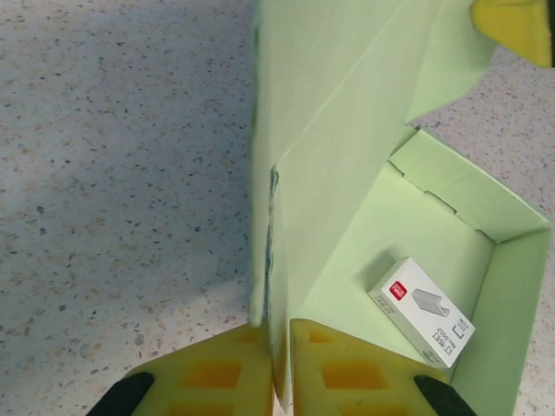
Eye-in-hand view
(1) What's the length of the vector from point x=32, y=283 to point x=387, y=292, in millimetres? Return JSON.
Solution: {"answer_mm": 180}
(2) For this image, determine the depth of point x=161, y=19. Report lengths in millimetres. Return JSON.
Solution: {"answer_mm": 249}
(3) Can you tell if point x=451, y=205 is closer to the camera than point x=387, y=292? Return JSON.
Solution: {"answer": false}
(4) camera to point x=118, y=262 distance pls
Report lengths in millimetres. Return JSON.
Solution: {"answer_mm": 183}
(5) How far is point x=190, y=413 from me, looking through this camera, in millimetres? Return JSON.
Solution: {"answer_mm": 58}
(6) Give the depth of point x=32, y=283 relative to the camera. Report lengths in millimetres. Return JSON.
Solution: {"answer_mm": 170}
